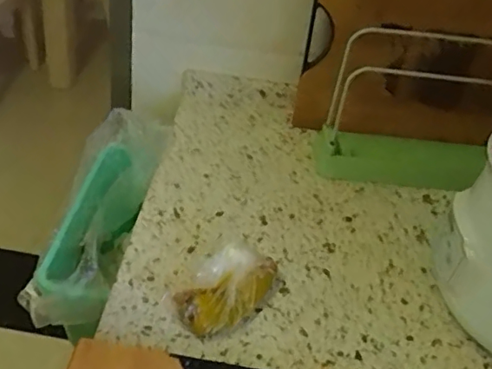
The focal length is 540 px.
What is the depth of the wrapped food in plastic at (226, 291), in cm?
56.8
